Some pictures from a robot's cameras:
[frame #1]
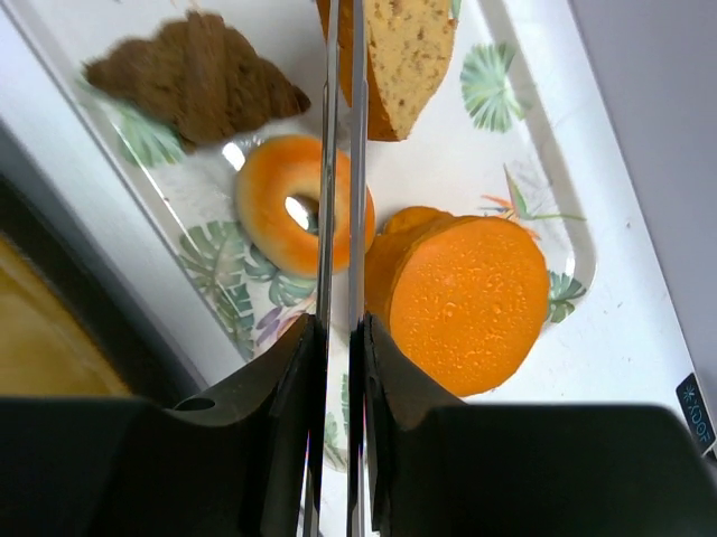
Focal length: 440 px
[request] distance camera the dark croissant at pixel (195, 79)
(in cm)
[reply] 23.3
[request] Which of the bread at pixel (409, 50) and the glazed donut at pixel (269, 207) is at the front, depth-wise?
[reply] bread
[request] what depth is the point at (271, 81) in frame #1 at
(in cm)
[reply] 26.2
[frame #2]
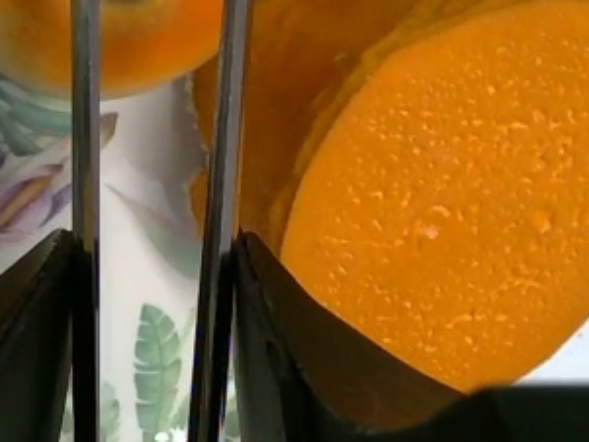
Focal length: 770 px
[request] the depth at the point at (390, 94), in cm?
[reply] 16.8
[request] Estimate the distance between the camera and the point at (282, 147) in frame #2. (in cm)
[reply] 17.5
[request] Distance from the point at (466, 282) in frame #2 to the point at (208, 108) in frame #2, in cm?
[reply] 8.2
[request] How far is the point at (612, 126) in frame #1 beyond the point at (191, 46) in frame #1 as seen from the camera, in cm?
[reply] 18.4
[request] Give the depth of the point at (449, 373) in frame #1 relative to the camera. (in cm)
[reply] 27.7
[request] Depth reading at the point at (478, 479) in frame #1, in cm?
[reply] 3.1
